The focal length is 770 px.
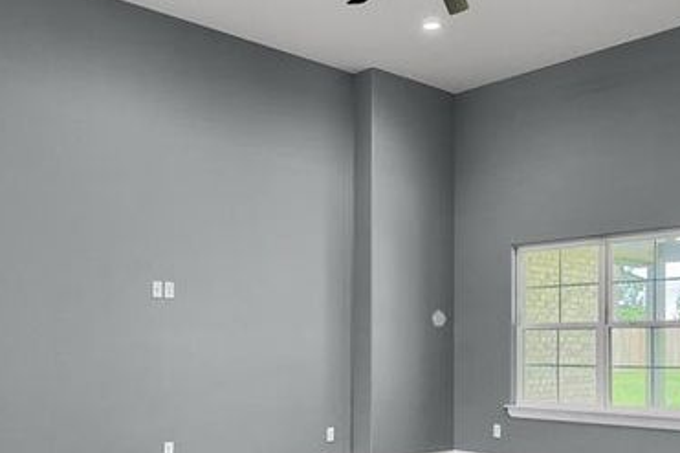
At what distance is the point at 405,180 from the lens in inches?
289

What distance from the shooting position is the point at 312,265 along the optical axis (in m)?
6.71

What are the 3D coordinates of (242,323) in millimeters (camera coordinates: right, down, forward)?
(-778, 802, 6155)

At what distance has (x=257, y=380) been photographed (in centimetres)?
616

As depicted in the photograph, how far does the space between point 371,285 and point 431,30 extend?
2.16m

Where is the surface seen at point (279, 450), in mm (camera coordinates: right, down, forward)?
(-502, 1876, 6212)

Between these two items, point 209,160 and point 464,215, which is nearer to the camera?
point 209,160

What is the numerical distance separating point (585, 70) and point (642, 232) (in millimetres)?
1518

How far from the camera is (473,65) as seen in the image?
7095 millimetres

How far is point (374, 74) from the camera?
7.20 m

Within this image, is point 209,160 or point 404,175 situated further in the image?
point 404,175

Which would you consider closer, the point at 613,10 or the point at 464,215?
the point at 613,10

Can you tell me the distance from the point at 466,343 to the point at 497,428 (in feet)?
2.90

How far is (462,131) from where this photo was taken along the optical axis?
781 centimetres

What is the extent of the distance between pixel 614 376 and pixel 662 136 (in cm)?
201

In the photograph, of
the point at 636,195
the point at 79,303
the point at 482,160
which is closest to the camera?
the point at 79,303

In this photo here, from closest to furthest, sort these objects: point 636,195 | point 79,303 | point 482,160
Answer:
point 79,303 < point 636,195 < point 482,160

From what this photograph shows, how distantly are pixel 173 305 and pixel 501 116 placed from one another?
144 inches

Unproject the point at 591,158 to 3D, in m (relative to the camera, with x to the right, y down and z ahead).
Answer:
(2.18, -0.55, 6.75)

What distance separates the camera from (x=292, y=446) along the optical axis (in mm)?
6306

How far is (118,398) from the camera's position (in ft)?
17.6

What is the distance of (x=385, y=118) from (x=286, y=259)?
1.69 meters

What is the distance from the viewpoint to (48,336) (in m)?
5.13
